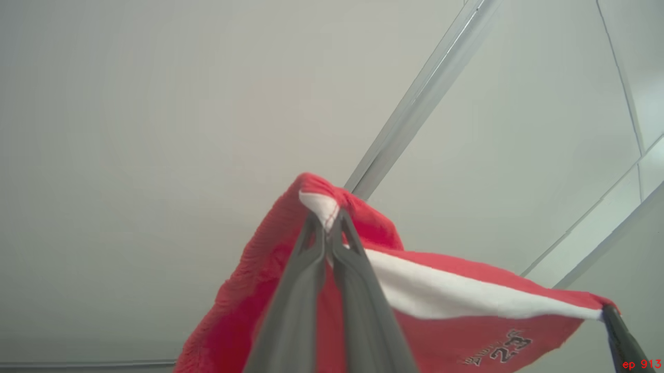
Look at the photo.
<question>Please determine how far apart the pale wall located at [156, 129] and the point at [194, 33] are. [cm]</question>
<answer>12.3 cm</answer>
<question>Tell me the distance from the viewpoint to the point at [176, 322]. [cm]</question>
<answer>50.5 cm</answer>
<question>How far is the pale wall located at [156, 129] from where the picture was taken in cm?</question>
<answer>31.4 cm</answer>
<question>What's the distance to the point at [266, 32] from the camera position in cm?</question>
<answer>30.5 cm</answer>
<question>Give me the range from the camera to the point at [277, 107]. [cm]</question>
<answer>36.6 cm</answer>
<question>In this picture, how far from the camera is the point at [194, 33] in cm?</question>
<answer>27.7 cm</answer>
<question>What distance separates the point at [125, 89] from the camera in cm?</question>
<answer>27.8 cm</answer>
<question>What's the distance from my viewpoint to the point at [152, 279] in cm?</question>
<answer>42.6 cm</answer>
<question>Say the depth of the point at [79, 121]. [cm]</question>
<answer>27.3 cm</answer>
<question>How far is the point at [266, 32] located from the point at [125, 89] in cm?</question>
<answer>17.2 cm</answer>
